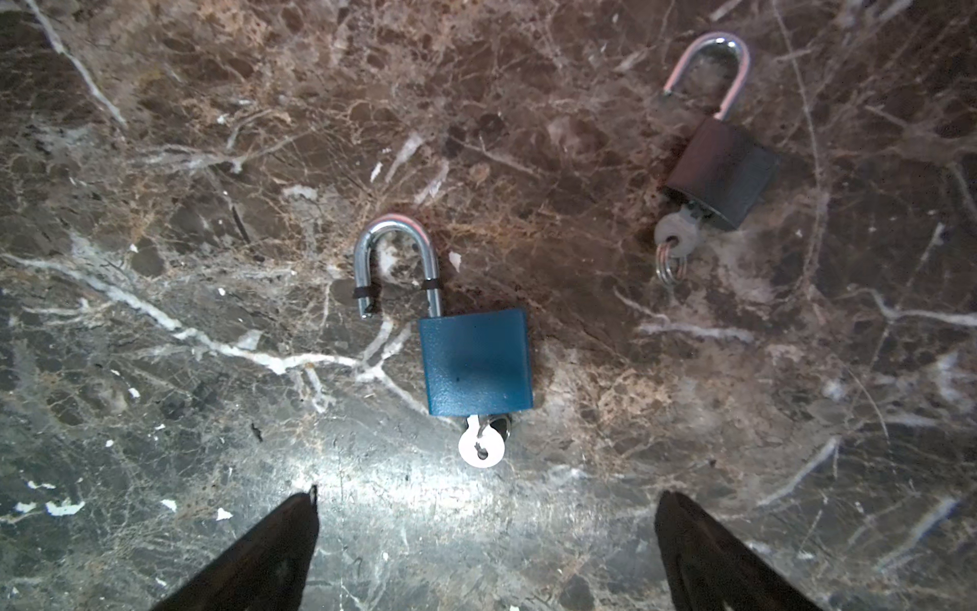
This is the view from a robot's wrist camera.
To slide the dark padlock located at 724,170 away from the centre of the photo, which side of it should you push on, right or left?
left
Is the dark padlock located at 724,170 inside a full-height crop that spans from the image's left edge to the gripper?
no
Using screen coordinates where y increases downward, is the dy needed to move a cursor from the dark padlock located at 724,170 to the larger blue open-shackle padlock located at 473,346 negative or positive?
positive
